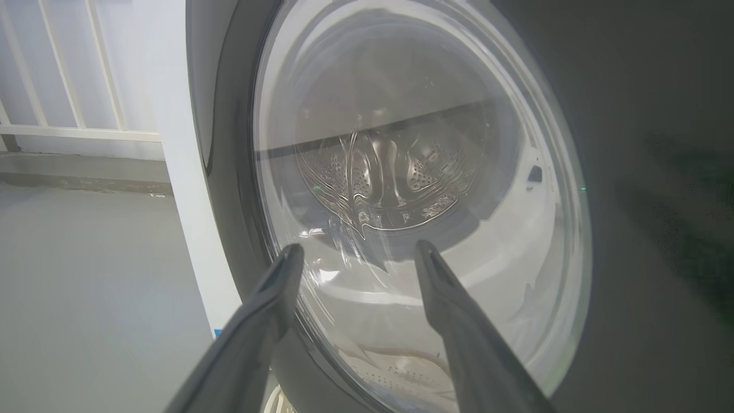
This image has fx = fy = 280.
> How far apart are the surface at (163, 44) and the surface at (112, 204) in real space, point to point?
about 105.0 centimeters
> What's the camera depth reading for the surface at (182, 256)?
about 81.7 centimeters
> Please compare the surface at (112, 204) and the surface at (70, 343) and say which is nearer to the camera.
the surface at (70, 343)
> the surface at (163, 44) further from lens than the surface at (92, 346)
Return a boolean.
false
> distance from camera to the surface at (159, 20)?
about 26.2 centimeters
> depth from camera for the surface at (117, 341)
about 56.3 centimeters
